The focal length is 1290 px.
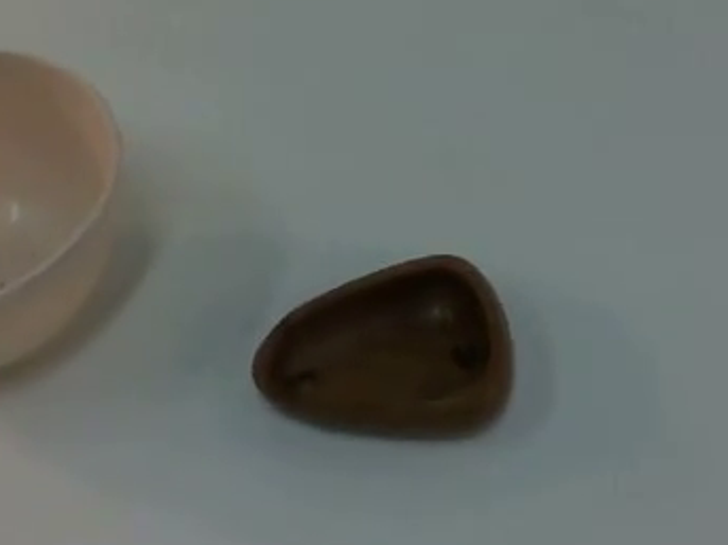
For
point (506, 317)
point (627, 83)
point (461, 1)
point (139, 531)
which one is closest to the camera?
point (139, 531)

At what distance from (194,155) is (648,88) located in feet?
0.680

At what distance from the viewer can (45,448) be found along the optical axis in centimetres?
47.7

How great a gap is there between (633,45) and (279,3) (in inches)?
6.92

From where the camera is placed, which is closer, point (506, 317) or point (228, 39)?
point (506, 317)

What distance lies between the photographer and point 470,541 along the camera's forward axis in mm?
437

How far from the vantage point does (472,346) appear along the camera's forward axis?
1.582 ft

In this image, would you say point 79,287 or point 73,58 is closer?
point 79,287

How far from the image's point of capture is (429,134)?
0.578 metres

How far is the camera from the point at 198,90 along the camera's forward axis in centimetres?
60.9

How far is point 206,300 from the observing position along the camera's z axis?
0.521m

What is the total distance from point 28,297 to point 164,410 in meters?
0.070

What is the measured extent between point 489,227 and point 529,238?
1.8 centimetres

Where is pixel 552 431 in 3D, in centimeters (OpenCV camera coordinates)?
(6.8, 5.8, 46.5)

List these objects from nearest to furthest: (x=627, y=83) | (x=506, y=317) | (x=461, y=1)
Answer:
(x=506, y=317) → (x=627, y=83) → (x=461, y=1)

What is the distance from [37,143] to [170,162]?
0.063m

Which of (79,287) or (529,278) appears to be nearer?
(79,287)

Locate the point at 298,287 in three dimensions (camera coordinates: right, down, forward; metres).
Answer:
(-0.027, 0.006, 0.521)

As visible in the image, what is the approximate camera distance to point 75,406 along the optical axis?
0.490 meters

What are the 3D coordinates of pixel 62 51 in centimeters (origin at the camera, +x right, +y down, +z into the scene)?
(-14.6, -10.7, 63.6)

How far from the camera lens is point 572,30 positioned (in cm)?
62.0

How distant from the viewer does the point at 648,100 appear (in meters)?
0.583

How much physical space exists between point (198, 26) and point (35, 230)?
0.502ft
